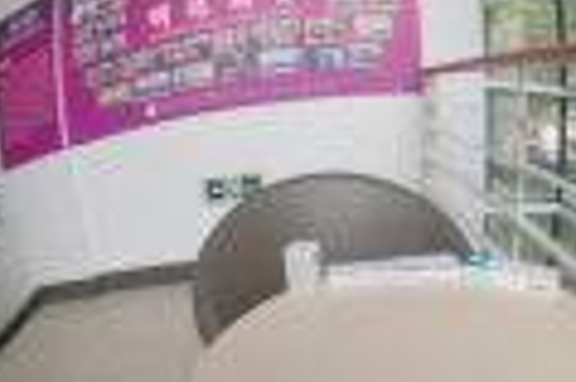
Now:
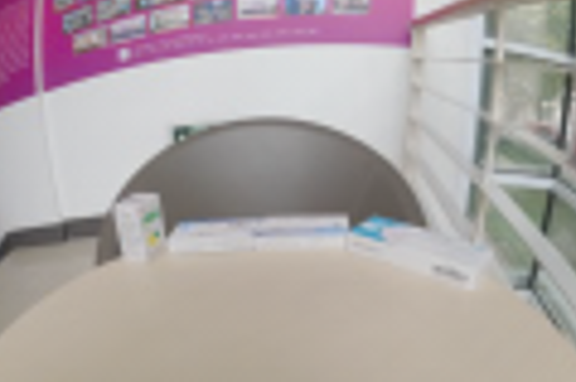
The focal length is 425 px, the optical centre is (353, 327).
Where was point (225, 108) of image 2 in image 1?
[255, 161]
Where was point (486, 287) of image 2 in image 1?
[564, 301]
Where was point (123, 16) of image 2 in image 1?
[147, 73]
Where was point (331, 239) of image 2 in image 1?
[450, 272]
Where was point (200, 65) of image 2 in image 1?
[229, 120]
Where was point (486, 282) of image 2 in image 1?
[563, 297]
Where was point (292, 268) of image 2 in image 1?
[433, 293]
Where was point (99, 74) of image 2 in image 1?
[127, 131]
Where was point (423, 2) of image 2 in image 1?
[428, 50]
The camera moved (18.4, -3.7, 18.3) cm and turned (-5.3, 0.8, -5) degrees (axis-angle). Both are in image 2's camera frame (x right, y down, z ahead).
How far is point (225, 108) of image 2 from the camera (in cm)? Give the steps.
Same point in image 1: (255, 161)
Lens distortion: too large to triangulate
Depth ~ 197.9 cm
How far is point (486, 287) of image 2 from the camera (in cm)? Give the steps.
Same point in image 1: (564, 301)
Lens distortion: too large to triangulate
Depth ~ 43.0 cm
